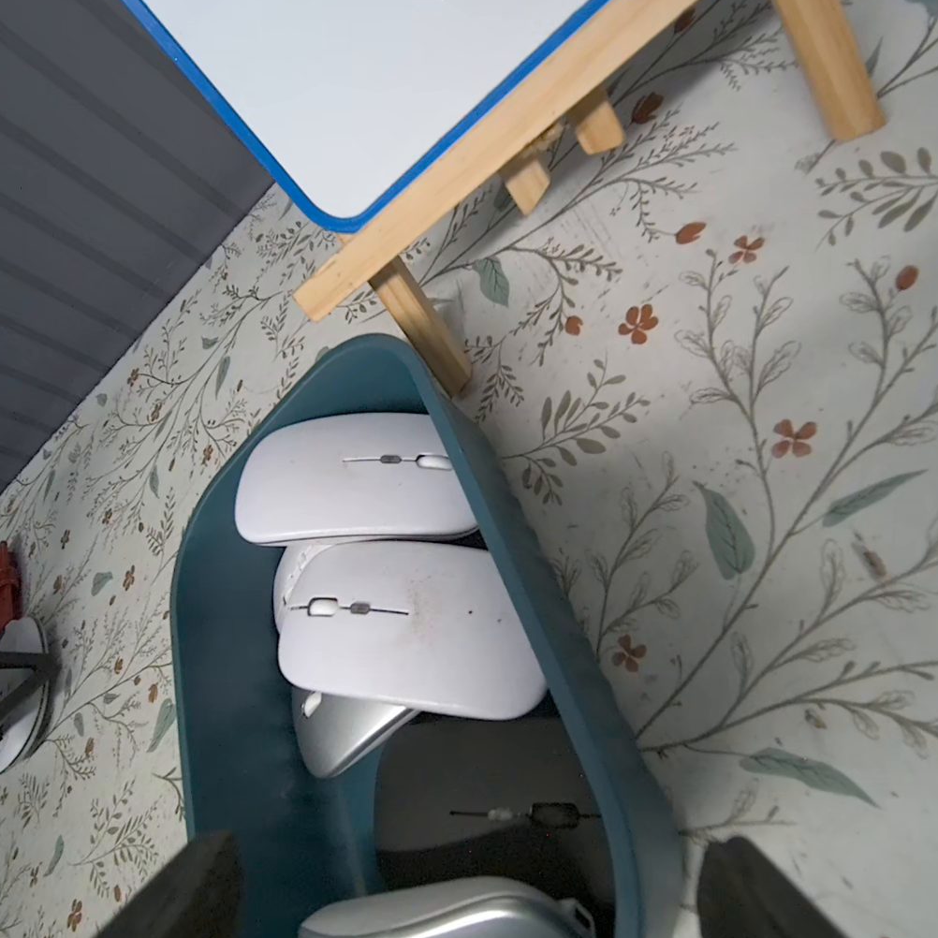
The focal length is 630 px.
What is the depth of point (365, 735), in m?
0.257
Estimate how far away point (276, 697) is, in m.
0.303
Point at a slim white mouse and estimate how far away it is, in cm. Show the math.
Position in the image: (343, 476)
Edges: (351, 413), (356, 537)
Apparent span = √((356 - 351)² + (537 - 413)²) = 124 px
Real span ≈ 5.3 cm
Depth = focal length · real span / apparent span = 630 · 5.3 / 124 = 26.9 cm
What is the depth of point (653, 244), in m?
0.265
